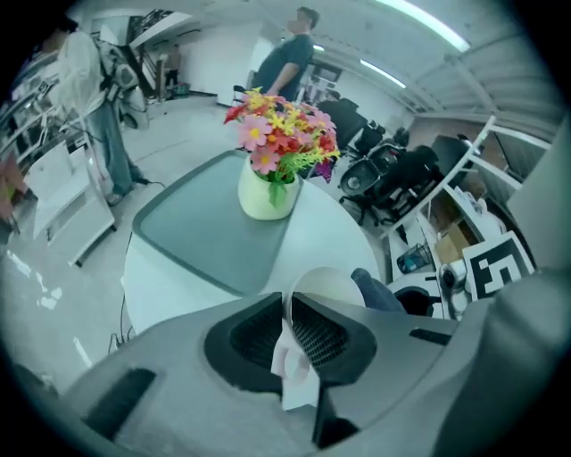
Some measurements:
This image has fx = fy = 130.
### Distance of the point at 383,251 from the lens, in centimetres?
151.7 centimetres

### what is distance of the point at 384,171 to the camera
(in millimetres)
1195 millimetres

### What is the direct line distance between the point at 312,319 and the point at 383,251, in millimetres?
1916 millimetres

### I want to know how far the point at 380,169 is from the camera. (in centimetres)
121.5 centimetres

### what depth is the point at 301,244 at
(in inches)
9.7 inches

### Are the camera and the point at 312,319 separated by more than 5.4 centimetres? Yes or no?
yes

